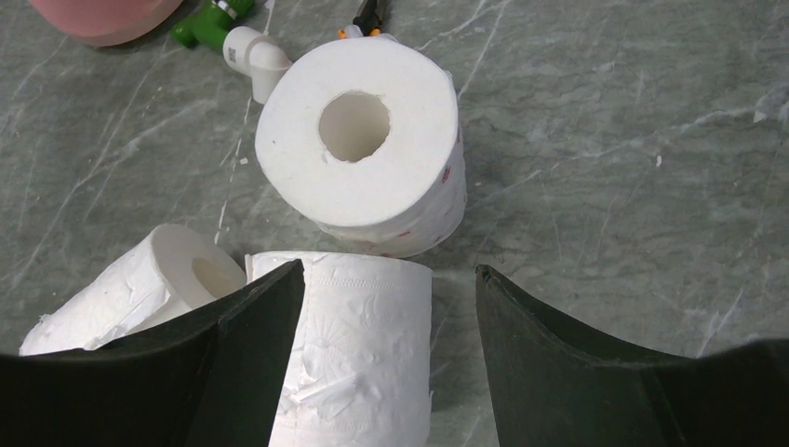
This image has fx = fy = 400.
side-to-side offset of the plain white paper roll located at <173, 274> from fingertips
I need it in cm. Left by 12.7 centimeters.
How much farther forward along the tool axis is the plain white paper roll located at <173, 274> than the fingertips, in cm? 4.5 centimeters.
